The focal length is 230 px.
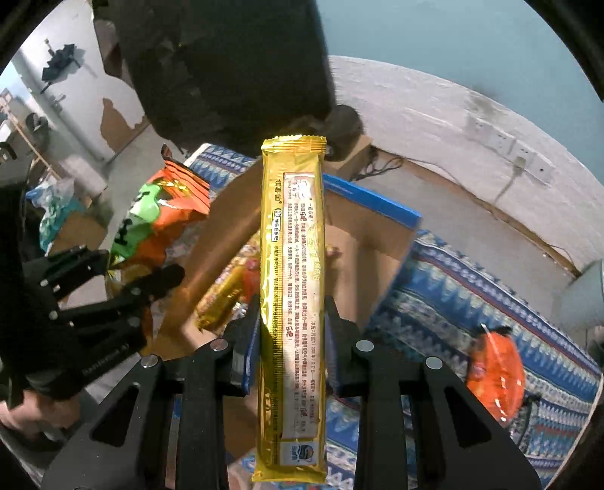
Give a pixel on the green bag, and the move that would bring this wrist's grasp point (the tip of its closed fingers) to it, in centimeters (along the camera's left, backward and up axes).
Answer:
(140, 222), offset (9.6, 0.7, 5.0)

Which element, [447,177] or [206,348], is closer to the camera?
[206,348]

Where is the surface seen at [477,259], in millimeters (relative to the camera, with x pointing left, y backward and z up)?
(-621, -600, -52)

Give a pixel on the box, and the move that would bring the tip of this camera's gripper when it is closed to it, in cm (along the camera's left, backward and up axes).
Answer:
(227,234), offset (9.4, -19.4, 5.0)

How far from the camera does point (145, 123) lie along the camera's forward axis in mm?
1778

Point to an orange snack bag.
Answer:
(495, 381)

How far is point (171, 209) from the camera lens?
4.99 inches

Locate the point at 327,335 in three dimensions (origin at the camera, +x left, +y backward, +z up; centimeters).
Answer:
(-1.5, -9.3, -3.9)

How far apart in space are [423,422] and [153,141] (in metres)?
2.126

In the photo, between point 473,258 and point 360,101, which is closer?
point 473,258

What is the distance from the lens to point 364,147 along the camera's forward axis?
0.793 m

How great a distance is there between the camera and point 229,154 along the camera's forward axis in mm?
477

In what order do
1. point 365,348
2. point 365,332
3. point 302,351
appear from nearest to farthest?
point 365,348 → point 302,351 → point 365,332

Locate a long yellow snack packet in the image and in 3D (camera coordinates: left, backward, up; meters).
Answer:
(293, 302), at (0.000, -0.103, -0.026)

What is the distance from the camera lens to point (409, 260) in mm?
284

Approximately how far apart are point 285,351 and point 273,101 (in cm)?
69.5

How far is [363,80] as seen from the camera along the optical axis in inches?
24.78

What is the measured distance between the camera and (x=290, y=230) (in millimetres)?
112

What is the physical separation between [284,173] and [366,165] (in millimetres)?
851

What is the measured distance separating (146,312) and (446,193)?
36.82 inches

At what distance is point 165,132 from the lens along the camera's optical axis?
24.49 inches
